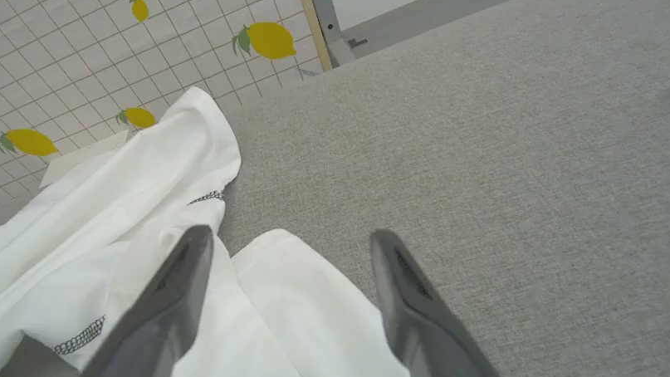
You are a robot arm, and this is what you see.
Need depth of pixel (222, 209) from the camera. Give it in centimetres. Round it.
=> About 26 cm.
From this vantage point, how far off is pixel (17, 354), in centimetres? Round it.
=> About 23 cm.
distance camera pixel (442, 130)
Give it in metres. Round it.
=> About 0.28 m.
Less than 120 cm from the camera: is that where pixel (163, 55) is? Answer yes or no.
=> Yes.
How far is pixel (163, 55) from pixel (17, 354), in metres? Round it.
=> About 0.70 m.
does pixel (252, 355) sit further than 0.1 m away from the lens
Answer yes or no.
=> Yes.
